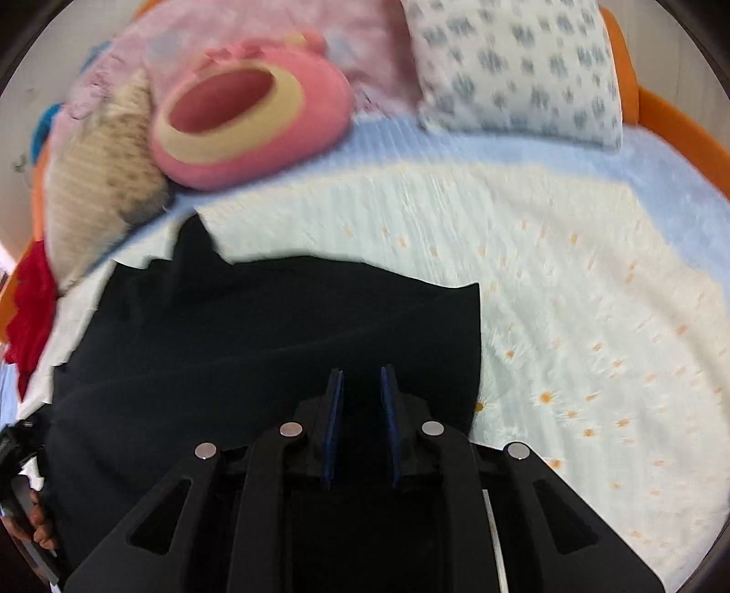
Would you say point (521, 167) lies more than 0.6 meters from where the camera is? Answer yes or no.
no
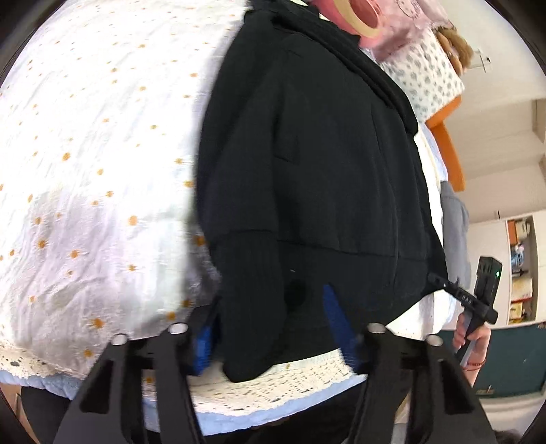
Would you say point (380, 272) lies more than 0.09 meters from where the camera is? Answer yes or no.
yes
